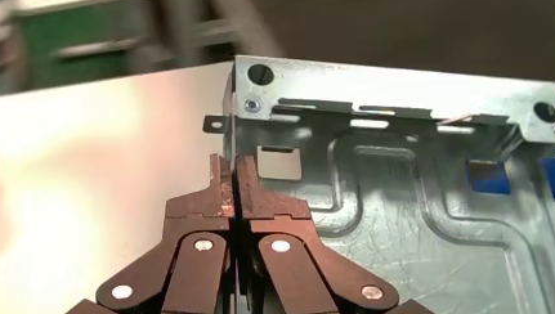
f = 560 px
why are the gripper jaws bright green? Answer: They're not, they're reddish brown.
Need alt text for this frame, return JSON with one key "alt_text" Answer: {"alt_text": "Wrist camera view of a two-jaw gripper at the edge of an open sheet metal enclosure on a pale surface"}
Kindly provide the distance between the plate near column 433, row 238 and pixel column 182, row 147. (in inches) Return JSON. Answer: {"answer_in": 23.6}
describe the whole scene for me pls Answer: A two-jaw gripper reaches in from the bottom of the frame, with its tips at the wall of an open, silvery sheet metal case that has pressed channels in its base. The case sits on a pale surface with a bright glare on the left. The background beyond it is dark and blurry, with a patch of green at the upper left.
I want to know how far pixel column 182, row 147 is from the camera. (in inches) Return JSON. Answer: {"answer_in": 29.3}
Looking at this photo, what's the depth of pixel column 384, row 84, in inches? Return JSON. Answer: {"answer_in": 7.0}
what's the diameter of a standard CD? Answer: A standard CD is 120 mm across.
